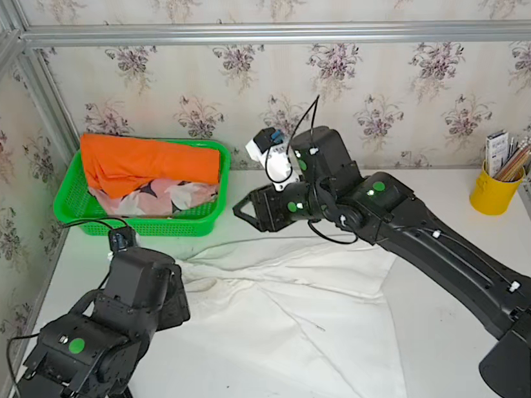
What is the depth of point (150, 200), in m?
1.110
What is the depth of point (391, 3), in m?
0.958
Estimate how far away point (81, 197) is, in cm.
111.8
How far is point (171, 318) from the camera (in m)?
0.639
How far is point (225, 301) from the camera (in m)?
0.962
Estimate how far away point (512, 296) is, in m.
0.500
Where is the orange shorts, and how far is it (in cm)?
(114, 166), 110.0 cm
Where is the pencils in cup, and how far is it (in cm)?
(506, 157), 108.8 cm
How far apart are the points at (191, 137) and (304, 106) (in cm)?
29.9
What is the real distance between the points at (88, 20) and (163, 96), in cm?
22.2
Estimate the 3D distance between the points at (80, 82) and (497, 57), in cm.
94.4
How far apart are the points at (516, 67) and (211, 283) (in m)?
0.828
